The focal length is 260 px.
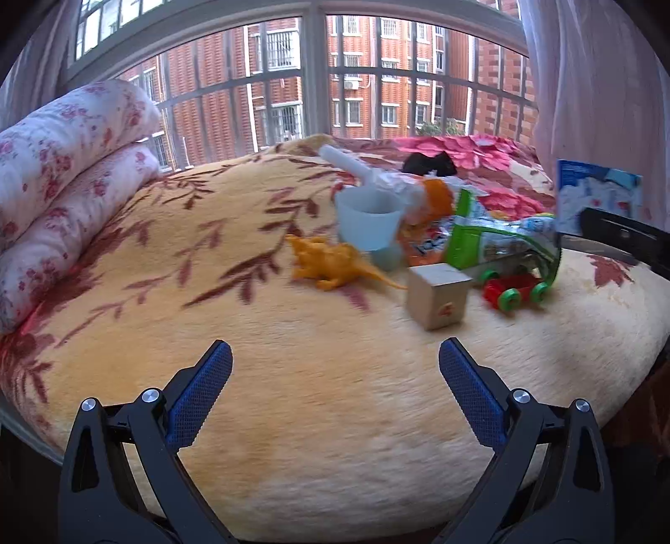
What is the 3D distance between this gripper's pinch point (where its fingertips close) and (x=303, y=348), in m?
0.039

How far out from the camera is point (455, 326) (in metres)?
0.167

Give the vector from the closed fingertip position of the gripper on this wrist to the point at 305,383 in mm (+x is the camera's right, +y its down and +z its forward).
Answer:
(-18, 29, 7)

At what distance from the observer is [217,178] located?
46.5 centimetres

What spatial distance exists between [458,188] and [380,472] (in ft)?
0.916

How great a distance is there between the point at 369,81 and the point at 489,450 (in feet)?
2.725

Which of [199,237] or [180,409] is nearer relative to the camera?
[180,409]

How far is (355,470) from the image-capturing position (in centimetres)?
9.7

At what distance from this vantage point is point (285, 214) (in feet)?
1.064

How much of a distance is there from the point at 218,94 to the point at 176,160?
0.867 ft

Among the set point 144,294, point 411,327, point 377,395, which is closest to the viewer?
point 377,395

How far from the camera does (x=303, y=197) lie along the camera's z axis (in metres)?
0.367

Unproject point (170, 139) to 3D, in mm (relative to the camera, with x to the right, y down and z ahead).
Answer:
(-551, -442, 636)

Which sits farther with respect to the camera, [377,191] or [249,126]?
[249,126]

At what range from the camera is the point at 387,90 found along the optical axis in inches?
24.43

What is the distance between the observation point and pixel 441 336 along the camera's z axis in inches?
6.31

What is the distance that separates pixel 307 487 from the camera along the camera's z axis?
91 millimetres

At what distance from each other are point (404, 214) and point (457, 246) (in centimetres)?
6.2

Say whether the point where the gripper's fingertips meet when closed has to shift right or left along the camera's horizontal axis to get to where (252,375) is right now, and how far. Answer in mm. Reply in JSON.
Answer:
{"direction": "left", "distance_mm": 51}

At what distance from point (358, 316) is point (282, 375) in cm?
6.9

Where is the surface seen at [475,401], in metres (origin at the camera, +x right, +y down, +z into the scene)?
(0.049, 0.045, 0.073)

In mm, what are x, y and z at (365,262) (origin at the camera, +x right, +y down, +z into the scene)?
(25, -9, 223)

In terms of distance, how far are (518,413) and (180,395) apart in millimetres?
108

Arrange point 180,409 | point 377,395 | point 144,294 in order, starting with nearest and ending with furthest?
point 180,409 → point 377,395 → point 144,294

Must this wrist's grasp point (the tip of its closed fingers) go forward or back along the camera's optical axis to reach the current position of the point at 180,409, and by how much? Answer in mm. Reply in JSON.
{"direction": "back", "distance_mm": 68}

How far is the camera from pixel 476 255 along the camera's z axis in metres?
0.204

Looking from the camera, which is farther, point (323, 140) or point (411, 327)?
point (323, 140)
